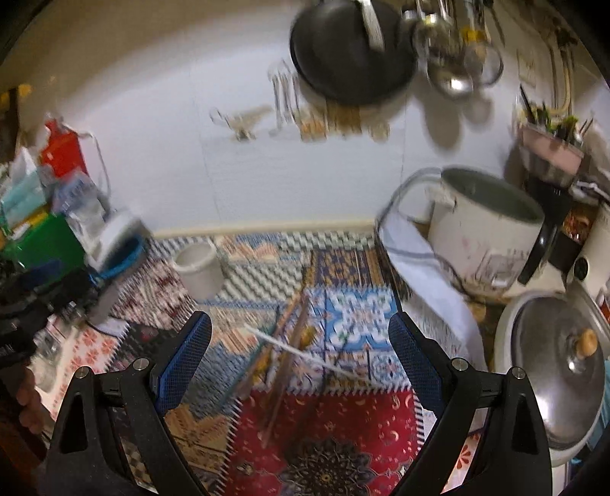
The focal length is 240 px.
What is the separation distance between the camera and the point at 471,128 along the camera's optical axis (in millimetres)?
386

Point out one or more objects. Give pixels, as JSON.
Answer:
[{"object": "metal lid", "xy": [561, 366]}]

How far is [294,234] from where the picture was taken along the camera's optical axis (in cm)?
57.1

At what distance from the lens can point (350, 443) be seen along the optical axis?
22.4 centimetres

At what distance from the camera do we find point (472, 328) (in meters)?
0.271

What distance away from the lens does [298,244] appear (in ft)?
1.839

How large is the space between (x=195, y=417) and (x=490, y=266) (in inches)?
21.22

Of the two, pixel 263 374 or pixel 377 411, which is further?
pixel 263 374

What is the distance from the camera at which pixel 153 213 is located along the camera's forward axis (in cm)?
56.4

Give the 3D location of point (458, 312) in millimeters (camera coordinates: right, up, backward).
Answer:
(266, -100, -317)

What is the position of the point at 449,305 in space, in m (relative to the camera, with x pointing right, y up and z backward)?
(0.268, -0.093, -0.347)

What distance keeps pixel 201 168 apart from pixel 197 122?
0.112 meters

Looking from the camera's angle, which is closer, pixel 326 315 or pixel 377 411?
pixel 377 411

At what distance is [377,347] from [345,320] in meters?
0.073

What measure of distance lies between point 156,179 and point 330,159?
1.417 feet

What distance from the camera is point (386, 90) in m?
0.332

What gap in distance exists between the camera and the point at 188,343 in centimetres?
8.2
